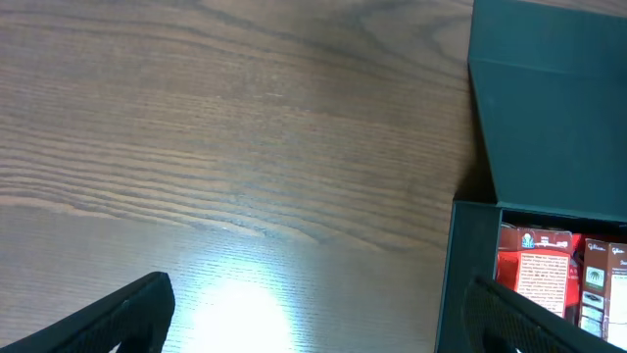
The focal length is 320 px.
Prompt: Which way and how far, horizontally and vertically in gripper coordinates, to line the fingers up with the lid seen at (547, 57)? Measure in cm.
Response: 27.2cm right and 3.6cm up

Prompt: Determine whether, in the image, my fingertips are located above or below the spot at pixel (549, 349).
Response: Above

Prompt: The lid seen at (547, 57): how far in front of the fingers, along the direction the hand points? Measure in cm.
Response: Approx. 32.6cm

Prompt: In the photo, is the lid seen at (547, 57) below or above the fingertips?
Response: Above

